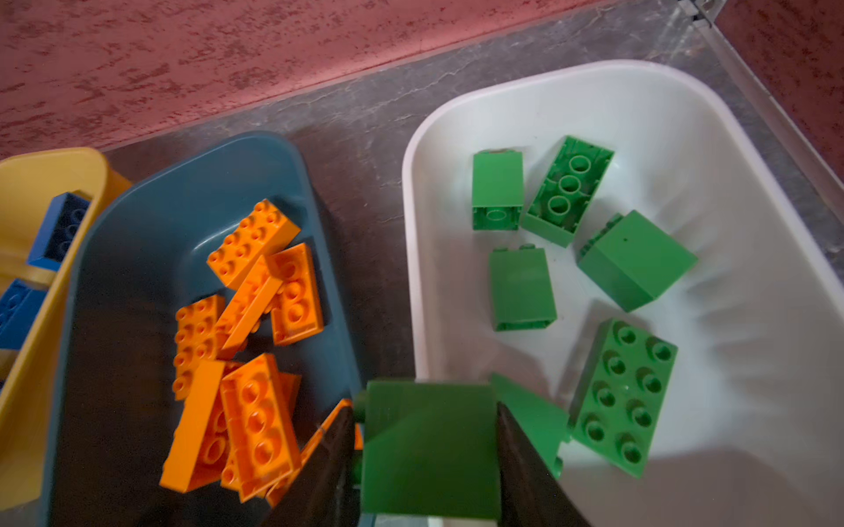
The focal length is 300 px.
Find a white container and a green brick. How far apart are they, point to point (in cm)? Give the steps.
White container: at (745, 463), depth ≈ 14.3 cm
Green brick: at (622, 387), depth ≈ 15.0 cm
Difference in the image plane ≈ 6.3 cm
Depth difference = 15.0 - 14.3 = 0.7 cm
Straight-line distance = √(difference in the image plane² + depth difference²) = √(6.3² + 0.7²) = 6.3 cm
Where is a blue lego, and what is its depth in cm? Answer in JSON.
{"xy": [66, 213], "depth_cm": 27.1}
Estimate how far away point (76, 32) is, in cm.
26.3
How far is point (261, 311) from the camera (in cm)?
19.9
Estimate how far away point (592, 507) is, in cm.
15.2
